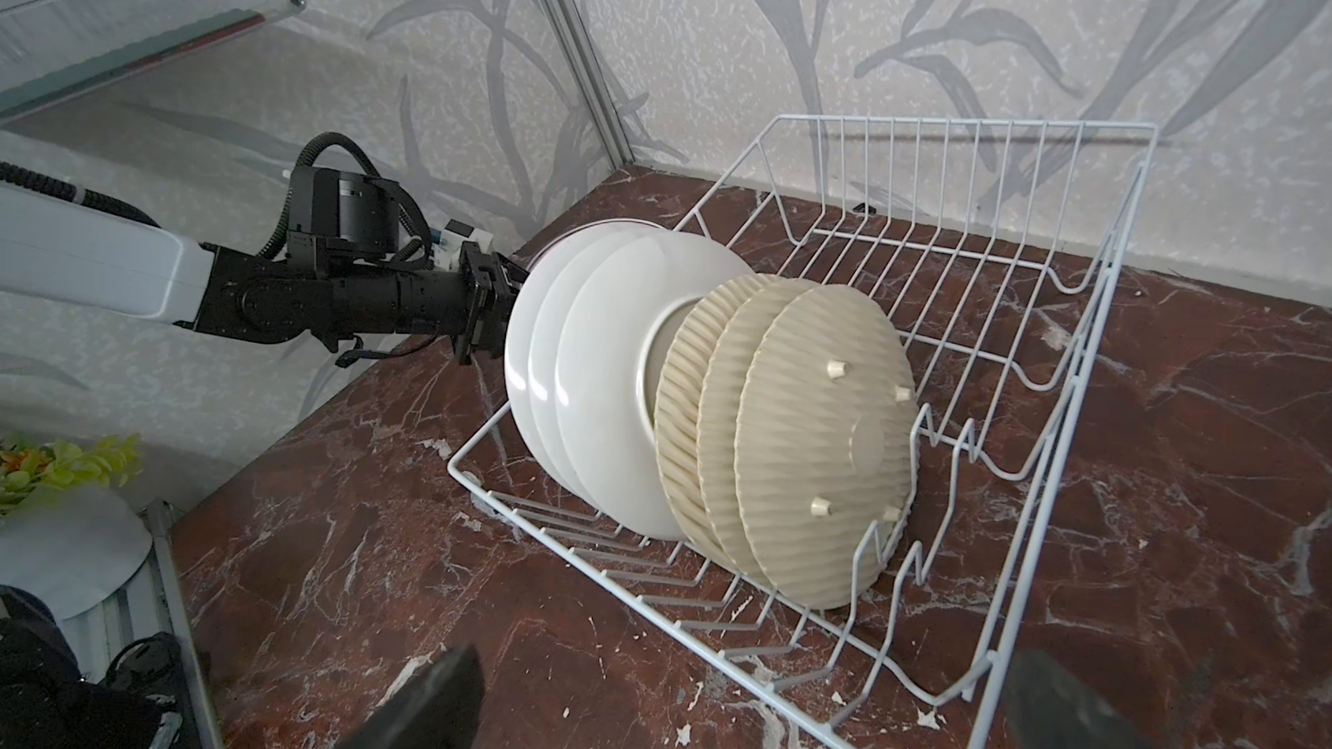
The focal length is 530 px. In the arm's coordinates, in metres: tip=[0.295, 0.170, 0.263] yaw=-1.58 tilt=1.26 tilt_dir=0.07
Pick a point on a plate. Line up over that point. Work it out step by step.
Plate: pixel (664, 271)
Going straight down, the gripper lands: below the picture
Offset right in the picture ≈ -0.074 m
Offset up in the picture ≈ 0.257 m
Picture right, in the arm's axes = (cos(yaw), sin(yaw)) = (cos(-1.58), sin(-1.58)) = (-0.009, -1.000)
Picture up, in the arm's axes = (-sin(yaw), cos(yaw)) = (1.000, -0.009)
Move = offset right * picture right + offset up * picture up = -0.074 * (-0.009, -1.000) + 0.257 * (1.000, -0.009) = (0.258, 0.072) m
New position = tip + move = (0.295, 0.170) + (0.258, 0.072) = (0.553, 0.242) m
Distance to move = sqrt(0.258^2 + 0.072^2) = 0.268 m
Lined up before moving (within 0.02 m)? 0.268 >= 0.02, so no
